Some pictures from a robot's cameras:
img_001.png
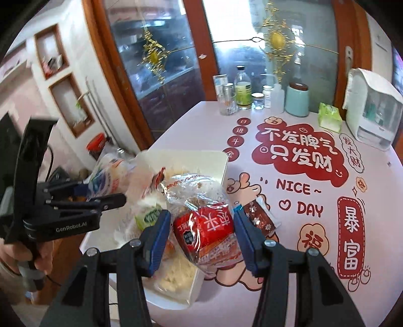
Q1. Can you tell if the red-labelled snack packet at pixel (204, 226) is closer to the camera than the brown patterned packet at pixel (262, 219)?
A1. yes

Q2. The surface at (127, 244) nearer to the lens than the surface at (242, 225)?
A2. yes

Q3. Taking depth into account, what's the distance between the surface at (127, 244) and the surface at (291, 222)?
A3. 0.315 m

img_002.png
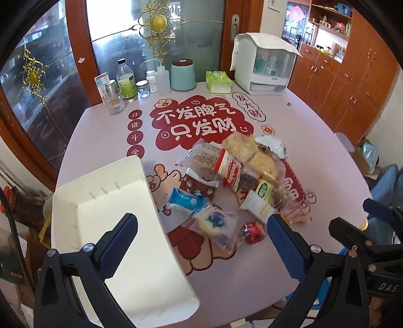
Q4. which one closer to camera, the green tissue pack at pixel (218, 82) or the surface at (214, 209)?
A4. the surface at (214, 209)

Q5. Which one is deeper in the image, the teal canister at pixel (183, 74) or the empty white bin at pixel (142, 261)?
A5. the teal canister

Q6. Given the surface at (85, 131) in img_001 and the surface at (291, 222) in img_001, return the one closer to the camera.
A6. the surface at (291, 222) in img_001

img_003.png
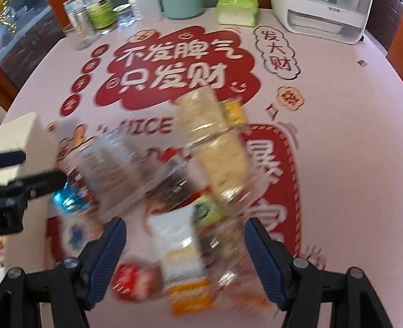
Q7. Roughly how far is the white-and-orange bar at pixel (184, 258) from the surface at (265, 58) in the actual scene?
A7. 0.396 m

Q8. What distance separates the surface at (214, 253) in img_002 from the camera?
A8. 0.282 m

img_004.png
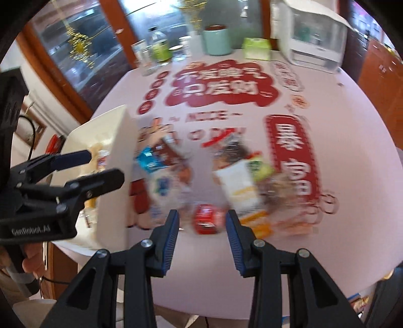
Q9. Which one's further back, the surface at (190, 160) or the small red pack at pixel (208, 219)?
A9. the surface at (190, 160)

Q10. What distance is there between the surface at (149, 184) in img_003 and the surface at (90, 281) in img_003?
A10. 0.199 m

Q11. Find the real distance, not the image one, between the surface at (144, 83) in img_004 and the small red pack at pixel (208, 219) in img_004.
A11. 0.566 m

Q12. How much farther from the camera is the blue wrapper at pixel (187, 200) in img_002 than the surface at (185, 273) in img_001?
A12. 0.096 m

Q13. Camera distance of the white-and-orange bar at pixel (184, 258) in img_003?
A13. 0.207 m

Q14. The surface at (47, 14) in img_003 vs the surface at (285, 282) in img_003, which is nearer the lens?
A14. the surface at (285, 282) in img_003

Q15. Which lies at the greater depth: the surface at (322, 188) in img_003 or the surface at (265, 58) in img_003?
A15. the surface at (265, 58) in img_003

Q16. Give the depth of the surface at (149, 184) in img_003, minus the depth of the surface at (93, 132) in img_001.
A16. -0.954 m

